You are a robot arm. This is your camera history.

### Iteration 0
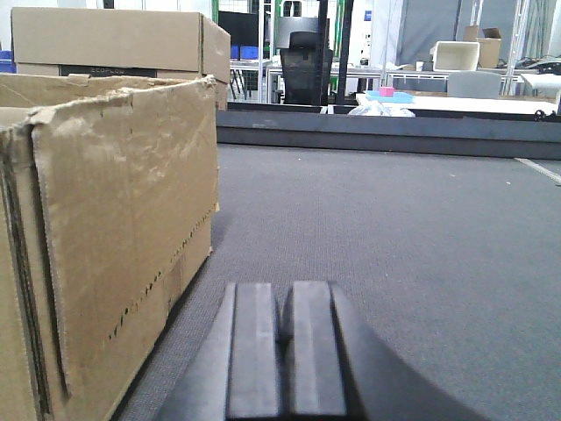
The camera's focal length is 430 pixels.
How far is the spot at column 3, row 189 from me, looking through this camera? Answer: 17 cm

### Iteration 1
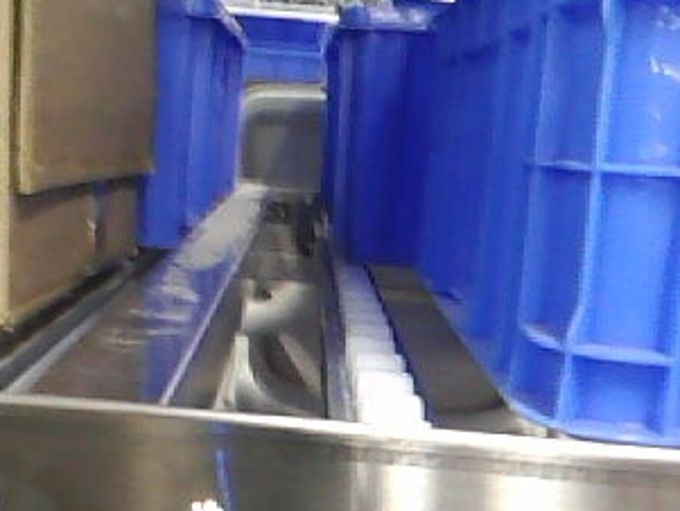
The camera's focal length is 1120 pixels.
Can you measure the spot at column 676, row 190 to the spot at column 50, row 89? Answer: 26 cm
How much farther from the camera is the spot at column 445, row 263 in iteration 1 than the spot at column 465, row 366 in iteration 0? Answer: 30 cm
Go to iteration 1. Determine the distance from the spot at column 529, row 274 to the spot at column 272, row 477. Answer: 14 cm
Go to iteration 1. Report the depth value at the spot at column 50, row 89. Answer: 46 cm
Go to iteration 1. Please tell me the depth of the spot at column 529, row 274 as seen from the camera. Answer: 38 cm
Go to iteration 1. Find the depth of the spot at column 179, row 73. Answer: 75 cm
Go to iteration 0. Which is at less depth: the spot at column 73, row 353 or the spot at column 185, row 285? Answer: the spot at column 73, row 353
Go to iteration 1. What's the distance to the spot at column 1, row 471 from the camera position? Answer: 27 cm
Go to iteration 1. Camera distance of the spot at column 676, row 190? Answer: 33 cm
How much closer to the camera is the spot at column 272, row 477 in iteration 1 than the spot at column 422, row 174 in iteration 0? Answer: 57 cm
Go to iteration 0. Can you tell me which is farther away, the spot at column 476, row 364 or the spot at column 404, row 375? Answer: the spot at column 476, row 364
